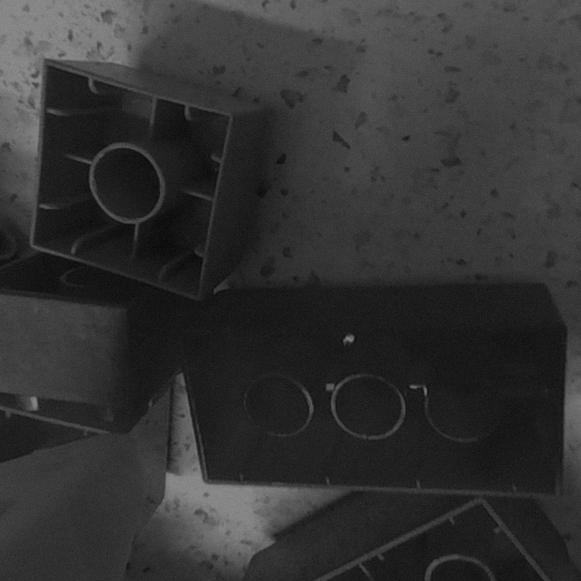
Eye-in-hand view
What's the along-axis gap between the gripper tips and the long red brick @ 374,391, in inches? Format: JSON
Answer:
{"estimate_in": 0.3}
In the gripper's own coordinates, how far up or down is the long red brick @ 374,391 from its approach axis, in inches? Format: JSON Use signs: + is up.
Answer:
{"up_in": 0.3}
